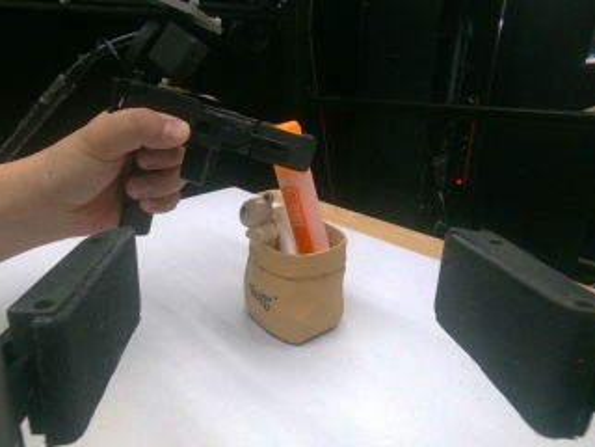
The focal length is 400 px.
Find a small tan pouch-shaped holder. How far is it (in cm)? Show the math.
Position in the image: (290, 282)
Endpoints: (244, 284), (343, 284)
Apparent size = 343 − 244 = 99 px
Real size ≈ 7.8 cm
Distance = focal length × real size / apparent size = 400 × 7.8 / 99 = 31.5 cm
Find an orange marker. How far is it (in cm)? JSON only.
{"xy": [296, 183], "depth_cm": 28.7}
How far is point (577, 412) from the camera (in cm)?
6.8
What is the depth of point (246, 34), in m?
1.375
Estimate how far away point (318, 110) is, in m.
1.517
